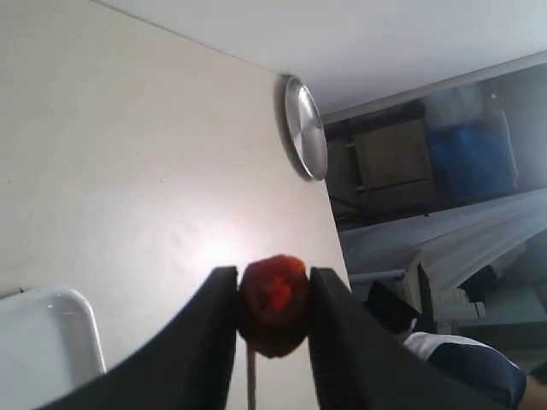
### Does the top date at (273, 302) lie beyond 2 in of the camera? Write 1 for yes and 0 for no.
1

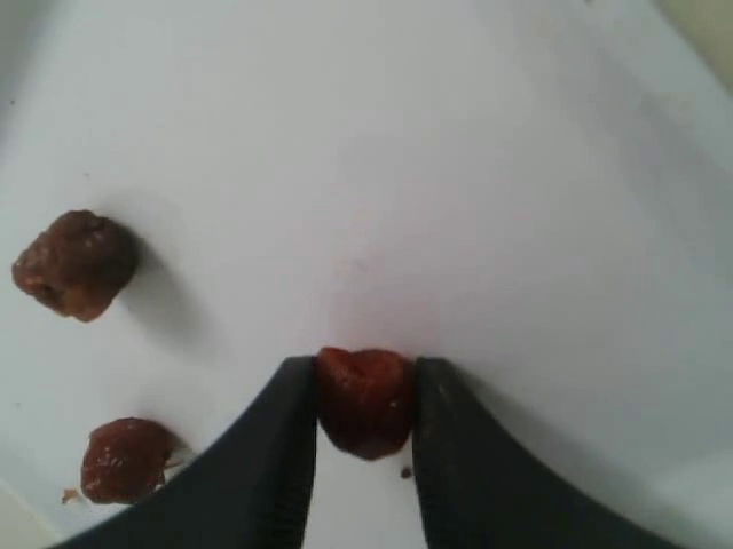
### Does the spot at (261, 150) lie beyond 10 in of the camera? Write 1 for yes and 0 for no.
0

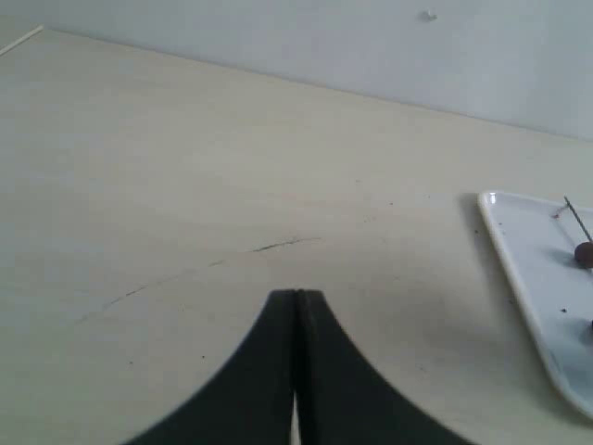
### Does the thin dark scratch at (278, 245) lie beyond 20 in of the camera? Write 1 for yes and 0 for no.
0

